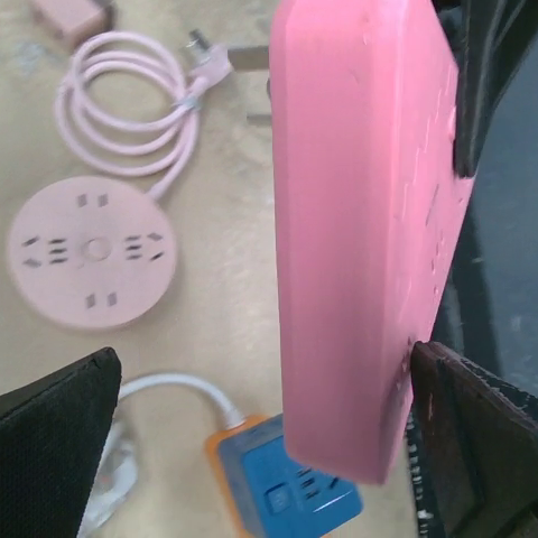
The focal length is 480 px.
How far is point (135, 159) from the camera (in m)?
0.361
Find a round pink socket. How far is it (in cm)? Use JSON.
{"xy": [90, 241], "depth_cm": 30.6}
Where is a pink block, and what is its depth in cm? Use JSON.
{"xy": [371, 195], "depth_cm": 10.7}
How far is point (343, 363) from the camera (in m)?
0.125
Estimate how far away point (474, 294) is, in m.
0.461
